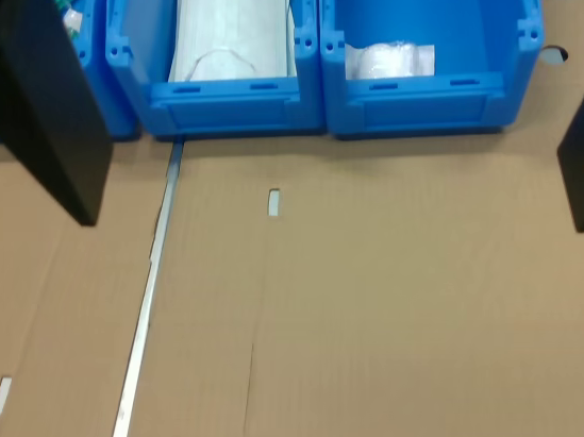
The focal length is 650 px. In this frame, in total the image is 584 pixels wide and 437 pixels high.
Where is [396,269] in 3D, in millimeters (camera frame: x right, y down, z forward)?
(74, 37, 466)

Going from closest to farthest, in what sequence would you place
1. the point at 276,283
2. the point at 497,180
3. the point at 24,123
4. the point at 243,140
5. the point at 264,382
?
the point at 24,123
the point at 264,382
the point at 276,283
the point at 497,180
the point at 243,140

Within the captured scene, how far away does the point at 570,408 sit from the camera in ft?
1.299

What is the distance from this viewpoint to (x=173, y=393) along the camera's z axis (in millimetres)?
427

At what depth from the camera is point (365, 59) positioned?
1.829 feet

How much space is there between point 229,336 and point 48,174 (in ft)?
1.163

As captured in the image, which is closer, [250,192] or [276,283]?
[276,283]

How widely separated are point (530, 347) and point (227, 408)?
198mm

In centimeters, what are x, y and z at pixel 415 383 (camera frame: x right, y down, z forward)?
(7.8, 10.5, 41.5)

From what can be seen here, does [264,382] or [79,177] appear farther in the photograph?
[264,382]

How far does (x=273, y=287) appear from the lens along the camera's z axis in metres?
0.467

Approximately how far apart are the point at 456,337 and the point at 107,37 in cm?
31.6

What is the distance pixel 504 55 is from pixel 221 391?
1.038 ft

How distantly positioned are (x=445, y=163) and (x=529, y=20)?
0.125m

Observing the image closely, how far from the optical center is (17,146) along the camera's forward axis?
0.098 m

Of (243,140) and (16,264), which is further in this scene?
(243,140)

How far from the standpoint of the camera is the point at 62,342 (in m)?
0.457

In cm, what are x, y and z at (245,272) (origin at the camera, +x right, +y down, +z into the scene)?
(-3.4, 3.9, 47.7)

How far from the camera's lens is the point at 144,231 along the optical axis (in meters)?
0.508

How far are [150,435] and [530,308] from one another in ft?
0.850

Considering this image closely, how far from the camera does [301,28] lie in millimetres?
458

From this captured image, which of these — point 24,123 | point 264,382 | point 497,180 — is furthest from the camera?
point 497,180

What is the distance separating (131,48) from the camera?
1.539 feet
